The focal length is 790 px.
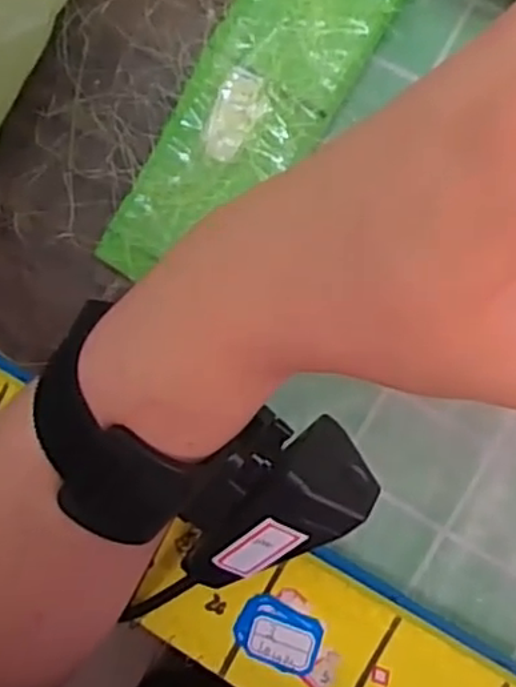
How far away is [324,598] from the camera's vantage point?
0.980 ft

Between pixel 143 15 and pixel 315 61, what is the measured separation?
0.274 ft

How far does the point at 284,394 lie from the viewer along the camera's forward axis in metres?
0.315

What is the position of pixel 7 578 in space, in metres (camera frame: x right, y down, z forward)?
(-0.080, 0.075, 0.251)

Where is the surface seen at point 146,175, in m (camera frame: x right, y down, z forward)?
(-0.046, -0.069, 0.323)

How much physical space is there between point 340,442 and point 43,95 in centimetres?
20.7

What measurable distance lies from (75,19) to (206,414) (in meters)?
0.221

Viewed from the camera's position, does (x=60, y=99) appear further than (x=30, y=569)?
Yes

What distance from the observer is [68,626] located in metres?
0.268

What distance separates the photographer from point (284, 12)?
0.315 meters

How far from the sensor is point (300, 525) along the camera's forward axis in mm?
239

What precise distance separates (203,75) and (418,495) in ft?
0.629

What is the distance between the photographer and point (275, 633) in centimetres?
30.0

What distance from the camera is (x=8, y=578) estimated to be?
25.1 cm

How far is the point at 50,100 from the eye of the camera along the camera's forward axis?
0.343 metres

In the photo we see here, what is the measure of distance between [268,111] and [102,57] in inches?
3.28

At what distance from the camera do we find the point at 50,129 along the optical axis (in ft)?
1.121

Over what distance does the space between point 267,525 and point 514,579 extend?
0.415 ft

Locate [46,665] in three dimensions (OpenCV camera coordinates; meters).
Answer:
(-0.073, 0.110, 0.269)
